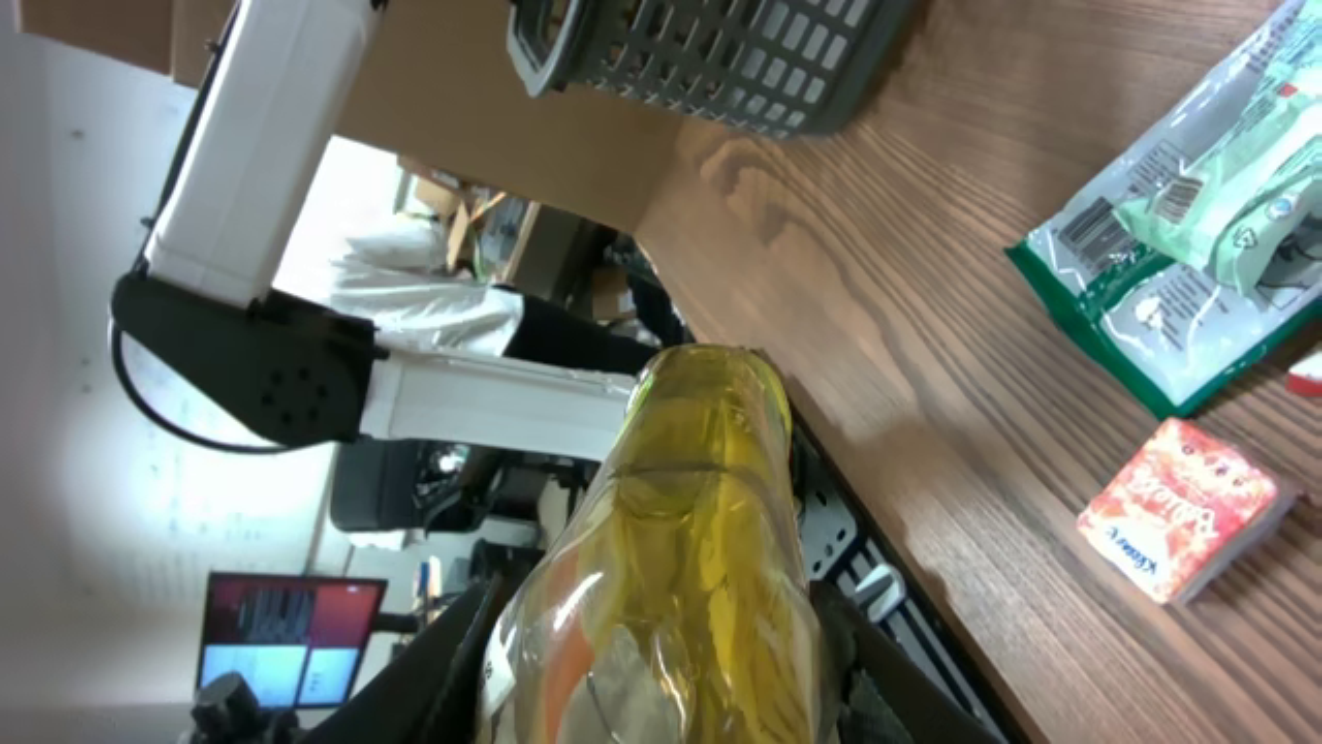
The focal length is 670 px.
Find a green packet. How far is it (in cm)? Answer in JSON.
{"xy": [1159, 321], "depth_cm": 33.8}
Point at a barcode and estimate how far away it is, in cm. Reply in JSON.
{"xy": [1095, 236], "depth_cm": 37.3}
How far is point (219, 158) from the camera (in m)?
0.334
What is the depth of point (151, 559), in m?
2.947
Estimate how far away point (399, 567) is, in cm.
341.8
